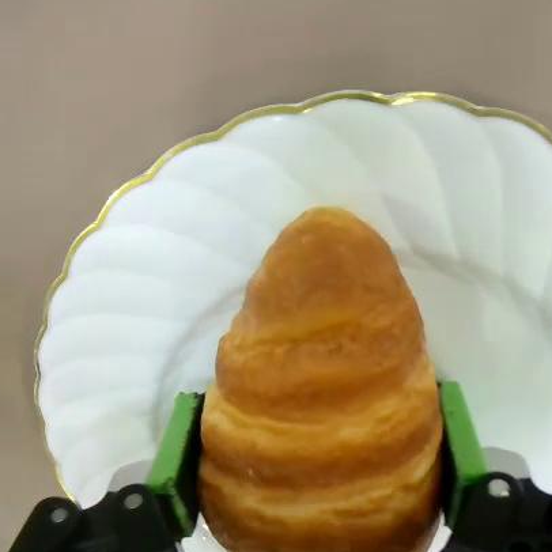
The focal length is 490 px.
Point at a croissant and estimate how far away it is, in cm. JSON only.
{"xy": [324, 407], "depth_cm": 10.0}
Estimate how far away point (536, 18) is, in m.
0.097
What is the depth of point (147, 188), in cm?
11.3
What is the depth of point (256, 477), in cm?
10.5
